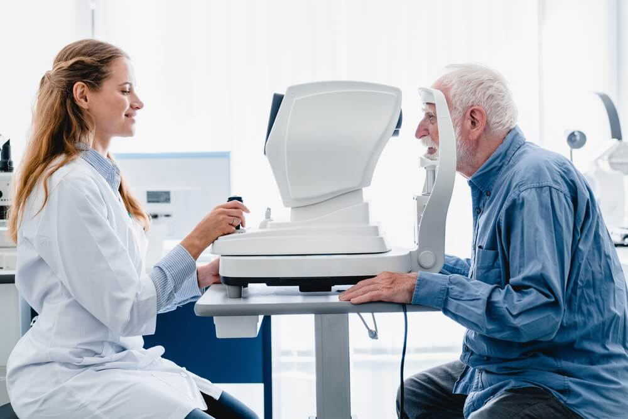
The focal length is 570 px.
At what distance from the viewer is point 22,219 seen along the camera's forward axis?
1.19 meters

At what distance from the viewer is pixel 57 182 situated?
1132 mm

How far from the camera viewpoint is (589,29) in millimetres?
3041

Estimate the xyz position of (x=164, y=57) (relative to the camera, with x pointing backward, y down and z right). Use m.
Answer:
(-3.02, -0.80, -0.79)

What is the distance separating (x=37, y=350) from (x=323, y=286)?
1.88ft

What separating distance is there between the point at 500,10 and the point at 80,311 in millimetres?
2659

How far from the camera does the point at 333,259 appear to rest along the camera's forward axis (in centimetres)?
111

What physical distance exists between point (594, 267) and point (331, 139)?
58 centimetres

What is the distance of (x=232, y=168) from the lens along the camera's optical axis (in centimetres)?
302

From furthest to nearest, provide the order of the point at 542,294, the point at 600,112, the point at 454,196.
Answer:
the point at 454,196
the point at 600,112
the point at 542,294

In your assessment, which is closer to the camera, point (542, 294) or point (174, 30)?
point (542, 294)

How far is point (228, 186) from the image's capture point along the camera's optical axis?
233 centimetres

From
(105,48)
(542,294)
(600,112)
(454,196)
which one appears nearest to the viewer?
(542,294)

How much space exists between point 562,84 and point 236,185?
5.96 feet

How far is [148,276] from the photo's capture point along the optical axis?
3.97 feet

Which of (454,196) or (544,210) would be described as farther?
(454,196)

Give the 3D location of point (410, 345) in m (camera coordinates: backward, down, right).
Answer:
(-2.98, 0.71, 0.50)

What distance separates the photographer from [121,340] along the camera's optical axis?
1224 millimetres

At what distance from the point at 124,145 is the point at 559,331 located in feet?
8.17

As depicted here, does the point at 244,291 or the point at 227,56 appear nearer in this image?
the point at 244,291

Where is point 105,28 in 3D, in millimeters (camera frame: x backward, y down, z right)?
(-3064, -970, -1120)

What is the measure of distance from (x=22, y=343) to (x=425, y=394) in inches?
37.3

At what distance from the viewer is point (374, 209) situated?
296 centimetres
